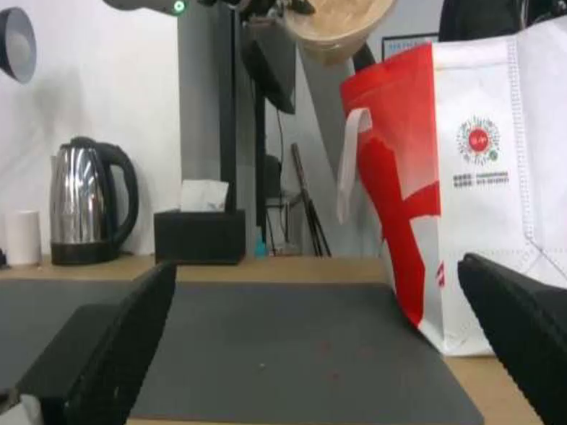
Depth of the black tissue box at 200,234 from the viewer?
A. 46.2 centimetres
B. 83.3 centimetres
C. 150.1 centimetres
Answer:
B. 83.3 centimetres
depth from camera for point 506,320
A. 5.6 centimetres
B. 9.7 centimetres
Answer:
B. 9.7 centimetres
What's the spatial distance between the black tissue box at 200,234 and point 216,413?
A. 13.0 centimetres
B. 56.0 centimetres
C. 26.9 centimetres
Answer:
B. 56.0 centimetres
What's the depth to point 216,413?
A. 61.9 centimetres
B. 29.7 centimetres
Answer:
B. 29.7 centimetres
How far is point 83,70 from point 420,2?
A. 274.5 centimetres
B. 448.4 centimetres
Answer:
A. 274.5 centimetres
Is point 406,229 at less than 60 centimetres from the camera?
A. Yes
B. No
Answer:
A. Yes
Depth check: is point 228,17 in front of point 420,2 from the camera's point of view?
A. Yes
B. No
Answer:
A. Yes
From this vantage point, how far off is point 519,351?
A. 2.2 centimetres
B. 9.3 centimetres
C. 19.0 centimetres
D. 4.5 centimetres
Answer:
B. 9.3 centimetres
